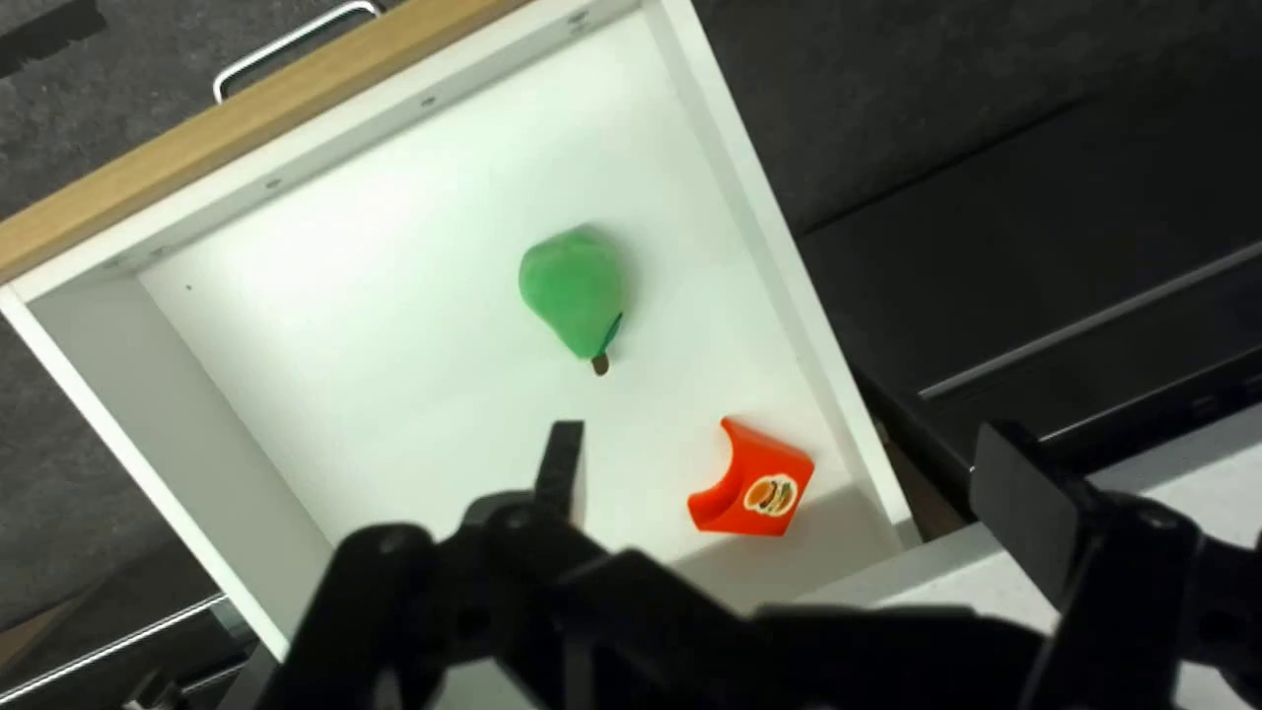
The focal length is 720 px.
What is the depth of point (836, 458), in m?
0.535
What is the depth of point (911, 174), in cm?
115.4
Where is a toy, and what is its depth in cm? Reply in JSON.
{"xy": [785, 453], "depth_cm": 51.5}
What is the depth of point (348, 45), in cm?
32.8
